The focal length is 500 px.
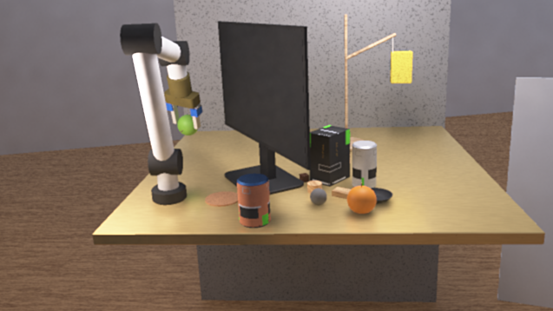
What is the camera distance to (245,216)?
1154 millimetres

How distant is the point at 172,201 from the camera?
130.7 cm

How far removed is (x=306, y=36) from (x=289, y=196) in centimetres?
44.2

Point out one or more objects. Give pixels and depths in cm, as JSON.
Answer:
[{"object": "box", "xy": [330, 155], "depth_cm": 135.9}, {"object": "can", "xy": [364, 163], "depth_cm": 132.7}, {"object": "coaster", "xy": [221, 199], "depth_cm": 132.3}, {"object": "sponge", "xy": [401, 67], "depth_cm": 164.8}]

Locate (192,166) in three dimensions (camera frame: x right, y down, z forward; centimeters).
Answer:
(-27.1, 3.5, 160.5)

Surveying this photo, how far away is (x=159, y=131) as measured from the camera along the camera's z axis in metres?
1.237

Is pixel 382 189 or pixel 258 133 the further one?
pixel 258 133

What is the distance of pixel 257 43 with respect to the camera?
4.303 feet

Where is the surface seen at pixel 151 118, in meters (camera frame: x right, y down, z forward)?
(-0.306, -0.090, 1.217)

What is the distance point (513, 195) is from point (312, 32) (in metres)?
1.040

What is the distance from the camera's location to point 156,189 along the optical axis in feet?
4.341

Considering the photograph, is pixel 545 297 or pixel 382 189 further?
pixel 545 297

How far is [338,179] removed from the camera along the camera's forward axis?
140.8 centimetres

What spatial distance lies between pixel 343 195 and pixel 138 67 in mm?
602

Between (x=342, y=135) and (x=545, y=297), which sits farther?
(x=545, y=297)

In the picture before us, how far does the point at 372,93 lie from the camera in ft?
6.323

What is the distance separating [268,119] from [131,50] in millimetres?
400

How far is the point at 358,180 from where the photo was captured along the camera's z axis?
1347 mm
